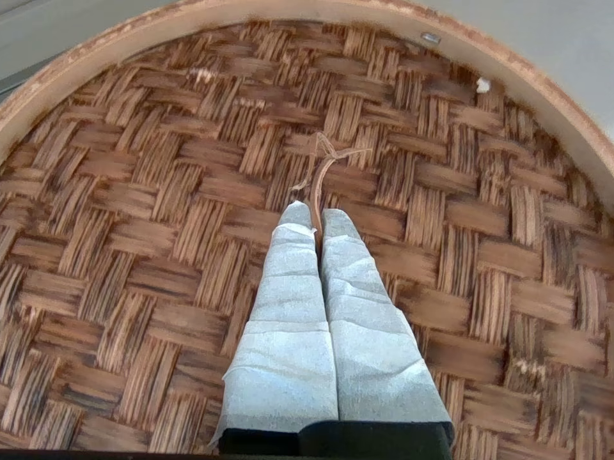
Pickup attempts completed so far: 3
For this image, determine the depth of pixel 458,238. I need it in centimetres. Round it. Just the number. 16
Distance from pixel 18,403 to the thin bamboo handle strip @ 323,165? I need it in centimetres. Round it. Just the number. 14
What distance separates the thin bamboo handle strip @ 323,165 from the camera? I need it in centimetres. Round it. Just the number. 17
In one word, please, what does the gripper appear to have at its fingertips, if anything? Strip
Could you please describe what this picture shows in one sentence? Two gripper fingers wrapped in pale tape reach over a round, brown woven surface with a light wooden rim, with a thin, tan, knotted strip at their tips.
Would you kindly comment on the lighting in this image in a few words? Bright enough, with some soft glare
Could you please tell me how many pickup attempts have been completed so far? 3 pickup attempts
